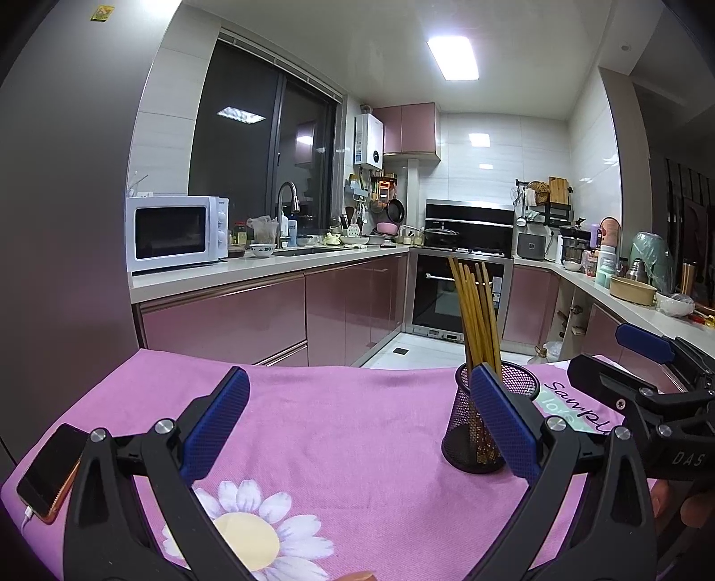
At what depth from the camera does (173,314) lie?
0.613 metres

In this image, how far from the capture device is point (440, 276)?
2128 mm

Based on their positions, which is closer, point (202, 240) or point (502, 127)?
point (202, 240)

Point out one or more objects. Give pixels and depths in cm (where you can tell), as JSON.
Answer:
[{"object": "desk", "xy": [298, 424], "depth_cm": 27.5}, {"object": "black mesh cup", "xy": [469, 441]}, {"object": "phone", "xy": [49, 474]}, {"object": "printed daisy", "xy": [250, 532]}]

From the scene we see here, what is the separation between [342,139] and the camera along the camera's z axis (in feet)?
6.952

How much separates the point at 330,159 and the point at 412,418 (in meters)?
2.306

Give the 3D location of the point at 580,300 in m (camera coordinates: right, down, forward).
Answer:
(1.179, 0.058, 1.113)

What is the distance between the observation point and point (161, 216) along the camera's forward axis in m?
0.688

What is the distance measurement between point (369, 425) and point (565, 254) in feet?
5.935

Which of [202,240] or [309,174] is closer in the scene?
[202,240]

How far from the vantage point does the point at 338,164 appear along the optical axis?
7.139ft

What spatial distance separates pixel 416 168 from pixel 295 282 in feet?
6.693

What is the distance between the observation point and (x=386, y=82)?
1837mm

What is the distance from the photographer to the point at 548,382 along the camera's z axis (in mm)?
347

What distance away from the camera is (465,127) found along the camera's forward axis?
2.226m

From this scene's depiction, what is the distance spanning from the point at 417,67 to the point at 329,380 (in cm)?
222.3

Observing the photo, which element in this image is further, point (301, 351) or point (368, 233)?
point (368, 233)

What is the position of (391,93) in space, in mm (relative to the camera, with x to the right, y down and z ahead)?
(297, -1780, 2036)
